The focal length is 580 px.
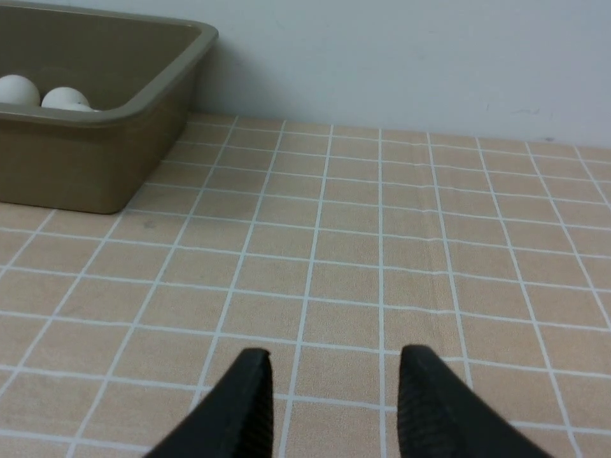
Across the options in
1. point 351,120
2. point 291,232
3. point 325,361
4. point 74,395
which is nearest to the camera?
point 74,395

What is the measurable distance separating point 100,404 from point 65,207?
18.4 cm

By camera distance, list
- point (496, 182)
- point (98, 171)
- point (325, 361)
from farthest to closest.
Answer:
point (496, 182) > point (98, 171) > point (325, 361)

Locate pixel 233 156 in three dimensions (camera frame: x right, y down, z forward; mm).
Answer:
(-65, -66, 524)

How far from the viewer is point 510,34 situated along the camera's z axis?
530mm

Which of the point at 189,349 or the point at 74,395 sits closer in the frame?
the point at 74,395

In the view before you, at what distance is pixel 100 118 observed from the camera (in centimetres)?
35.6

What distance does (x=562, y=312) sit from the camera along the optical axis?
37.2 centimetres

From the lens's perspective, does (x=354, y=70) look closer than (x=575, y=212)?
No

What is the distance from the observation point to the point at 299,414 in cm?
29.6

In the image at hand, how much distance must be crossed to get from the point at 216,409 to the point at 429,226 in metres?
0.38

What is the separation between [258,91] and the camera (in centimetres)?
58.4

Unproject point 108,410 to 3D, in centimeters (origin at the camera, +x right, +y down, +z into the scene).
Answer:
(-9.9, 9.1, 29.2)

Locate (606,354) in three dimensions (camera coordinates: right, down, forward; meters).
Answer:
(0.181, 0.076, 0.343)

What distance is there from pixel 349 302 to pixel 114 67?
33.8 cm

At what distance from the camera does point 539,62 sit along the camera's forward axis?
1.781ft

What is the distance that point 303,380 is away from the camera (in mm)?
314

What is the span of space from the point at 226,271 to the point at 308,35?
27.0cm

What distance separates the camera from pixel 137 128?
40.5cm

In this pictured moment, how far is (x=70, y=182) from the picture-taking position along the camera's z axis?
40.6cm

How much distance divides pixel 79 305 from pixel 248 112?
1.007ft

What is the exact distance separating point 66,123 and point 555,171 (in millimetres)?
421

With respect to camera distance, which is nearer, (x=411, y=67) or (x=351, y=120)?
(x=411, y=67)
